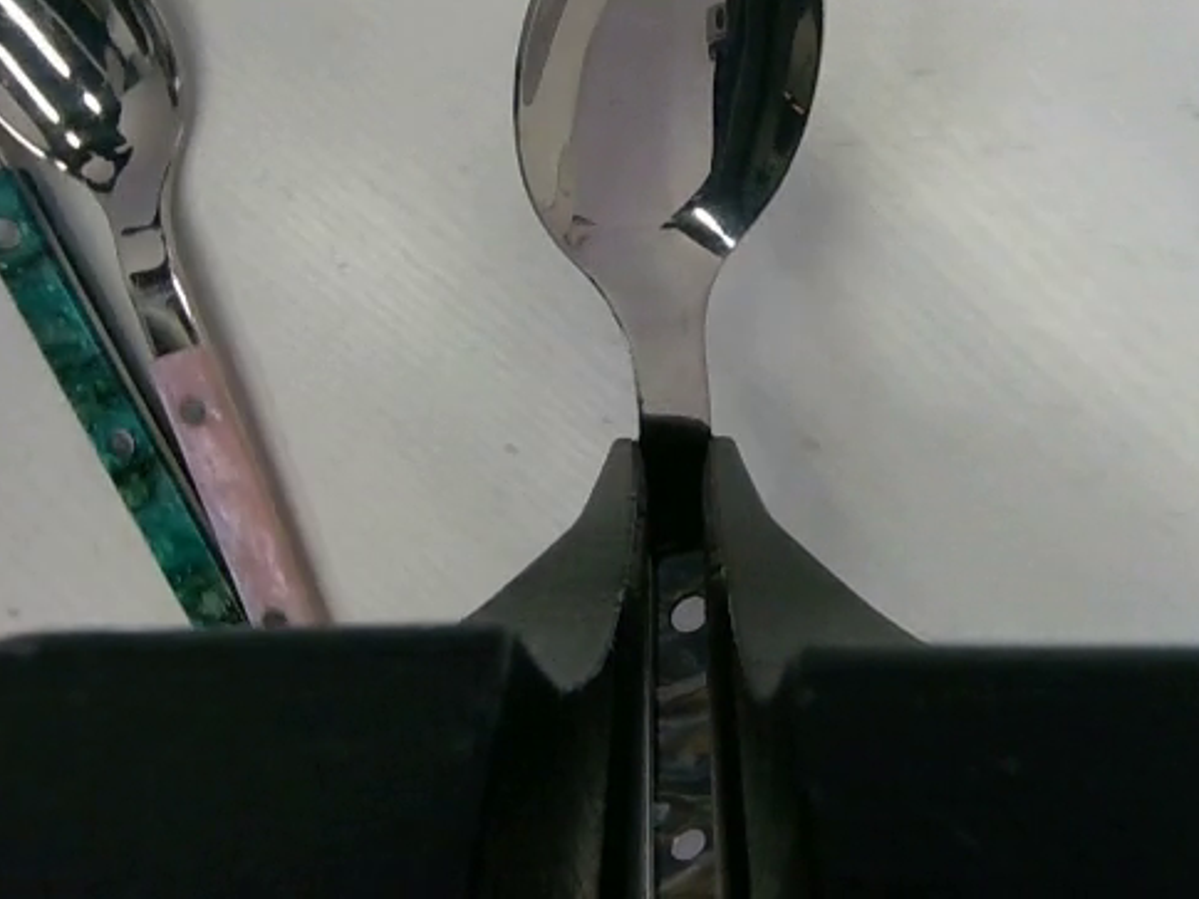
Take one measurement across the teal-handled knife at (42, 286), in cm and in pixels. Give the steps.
Physical span ≈ 1.3 cm
Opposite edges: (14, 302), (75, 270)
Span in the image = sqrt((75 - 14)^2 + (302 - 270)^2) = 69 px
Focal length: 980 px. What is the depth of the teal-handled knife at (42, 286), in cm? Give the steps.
Distance from the camera = focal length * physical span / span in the image = 980 * 1.3 / 69 = 18.5 cm
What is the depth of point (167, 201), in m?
0.189
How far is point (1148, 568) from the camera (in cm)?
18.8
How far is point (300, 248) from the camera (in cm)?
19.1
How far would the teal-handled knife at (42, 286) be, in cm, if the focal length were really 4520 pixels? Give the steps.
Distance from the camera = focal length * physical span / span in the image = 4520 * 1.3 / 69 = 85.2 cm
